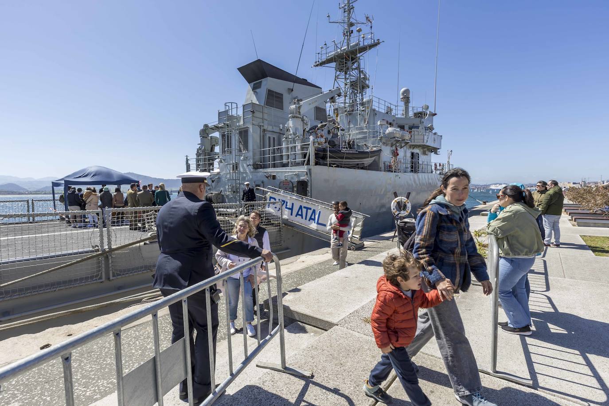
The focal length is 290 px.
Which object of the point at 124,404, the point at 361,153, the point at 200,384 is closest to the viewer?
the point at 124,404

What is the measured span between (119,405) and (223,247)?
1.14 meters

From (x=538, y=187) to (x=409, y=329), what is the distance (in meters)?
7.38

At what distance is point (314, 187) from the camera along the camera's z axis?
39.5 ft

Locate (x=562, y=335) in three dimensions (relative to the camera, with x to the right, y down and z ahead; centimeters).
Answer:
(277, 142, 315)

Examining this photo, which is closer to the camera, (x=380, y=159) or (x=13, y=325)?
(x=13, y=325)

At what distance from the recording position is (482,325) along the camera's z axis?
11.0ft

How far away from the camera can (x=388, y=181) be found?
16.1 metres

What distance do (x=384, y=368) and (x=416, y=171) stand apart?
67.0 ft

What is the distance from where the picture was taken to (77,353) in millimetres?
3711

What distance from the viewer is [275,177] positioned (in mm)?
13250

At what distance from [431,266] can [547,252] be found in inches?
268

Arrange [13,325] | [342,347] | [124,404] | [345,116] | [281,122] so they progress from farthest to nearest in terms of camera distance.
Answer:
[345,116], [281,122], [13,325], [342,347], [124,404]

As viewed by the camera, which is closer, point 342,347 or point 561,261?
point 342,347

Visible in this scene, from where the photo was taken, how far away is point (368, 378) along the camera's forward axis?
8.01 ft

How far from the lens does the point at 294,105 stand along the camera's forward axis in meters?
13.8

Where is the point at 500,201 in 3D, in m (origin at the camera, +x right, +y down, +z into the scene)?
(2.29, -0.01, 3.43)

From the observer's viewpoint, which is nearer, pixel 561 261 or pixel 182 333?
pixel 182 333

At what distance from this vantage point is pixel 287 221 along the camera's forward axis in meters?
10.3

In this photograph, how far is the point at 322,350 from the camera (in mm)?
2961

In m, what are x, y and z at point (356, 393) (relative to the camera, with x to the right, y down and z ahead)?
(0.41, 1.53, 2.35)

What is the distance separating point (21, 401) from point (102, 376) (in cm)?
66

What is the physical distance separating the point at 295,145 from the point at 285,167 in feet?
4.75
